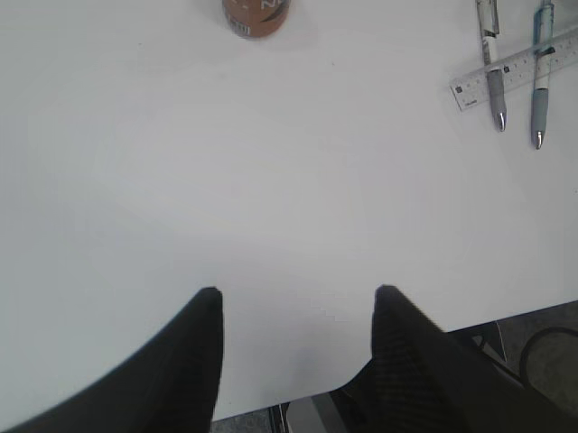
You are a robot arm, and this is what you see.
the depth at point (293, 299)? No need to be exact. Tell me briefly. Roughly 384 millimeters from the viewpoint.
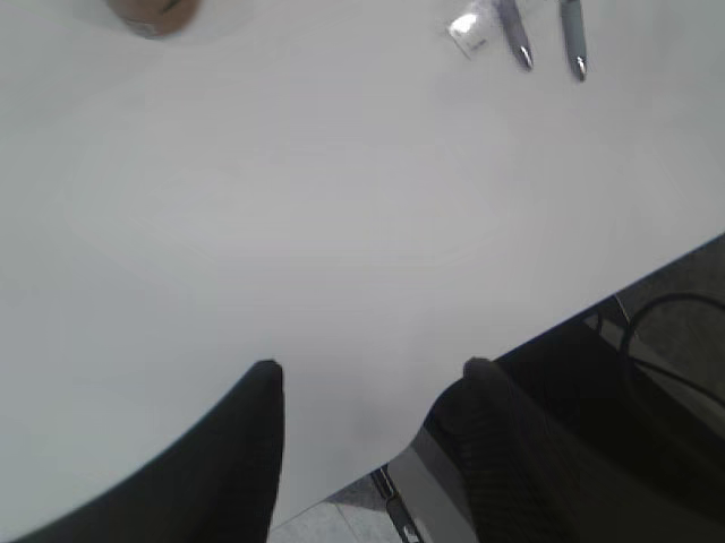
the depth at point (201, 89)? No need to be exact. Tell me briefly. Roughly 360 millimeters from the viewpoint.
